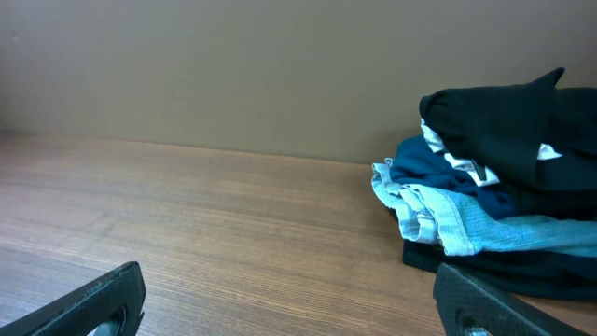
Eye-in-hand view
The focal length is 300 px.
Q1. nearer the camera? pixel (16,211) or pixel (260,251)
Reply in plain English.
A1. It looks like pixel (260,251) is nearer.

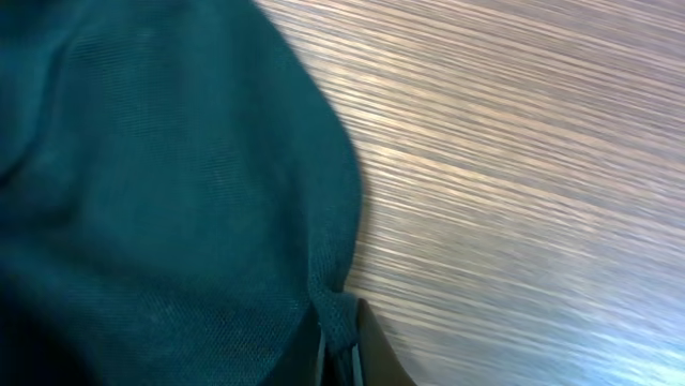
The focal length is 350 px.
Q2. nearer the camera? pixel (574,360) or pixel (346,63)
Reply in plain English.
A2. It looks like pixel (574,360) is nearer.

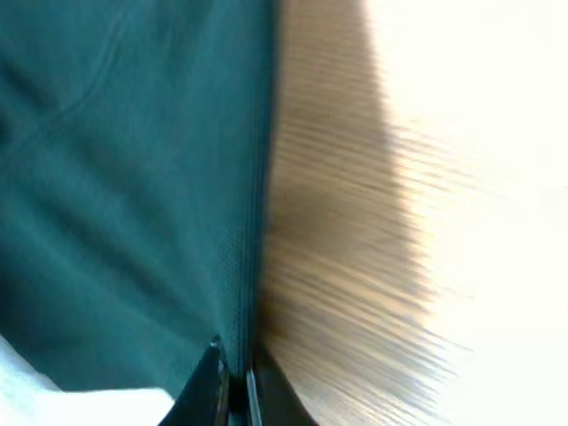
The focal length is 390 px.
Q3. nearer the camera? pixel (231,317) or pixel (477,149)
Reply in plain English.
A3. It looks like pixel (477,149) is nearer.

